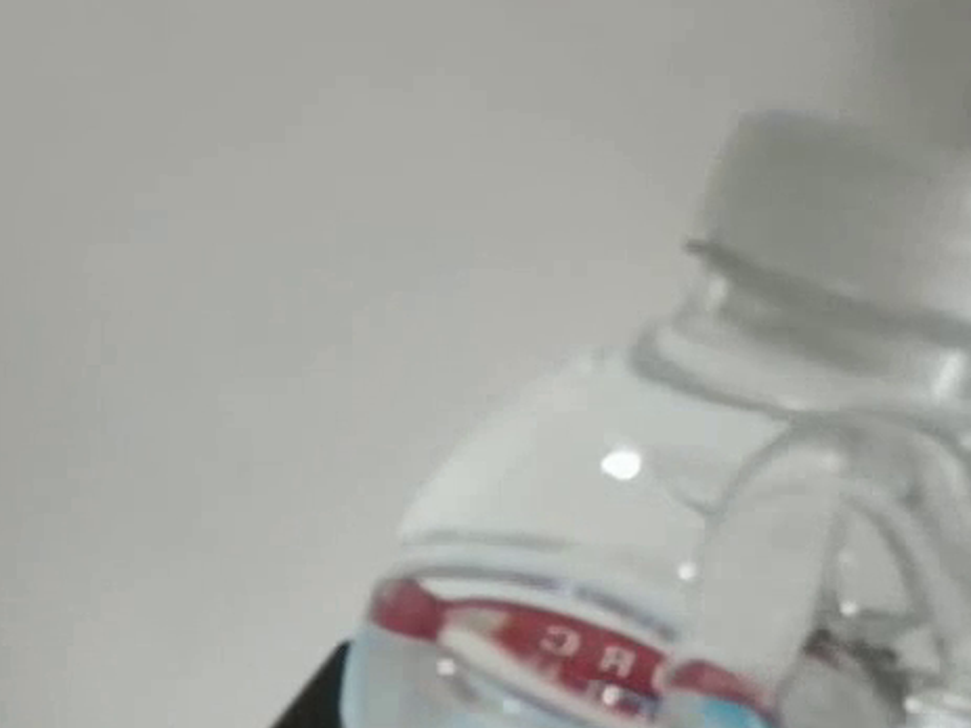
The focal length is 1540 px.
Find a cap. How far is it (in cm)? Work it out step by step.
Location: (888, 221)
Edge pixels: (864, 305), (912, 144)
Span in pixels = √((912 - 864)² + (305 - 144)²) = 168 px
True span ≈ 1.5 cm
Depth = focal length · true span / span in pixels = 1540 · 1.5 / 168 = 13.8 cm
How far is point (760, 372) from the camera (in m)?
0.138
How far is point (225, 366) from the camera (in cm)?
25.5
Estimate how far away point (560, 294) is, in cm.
27.3
